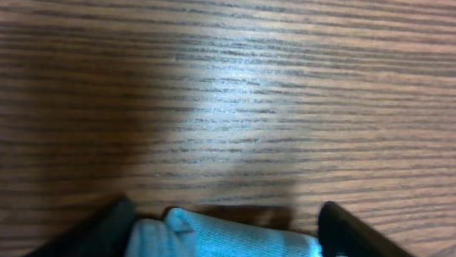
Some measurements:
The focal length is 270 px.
Question: How big is the gap between the gripper tips and the blue cloth at (195,239)? Tell me briefly.
Answer: Straight-line range from the fingertips to the blue cloth at (195,239): 0.6 in.

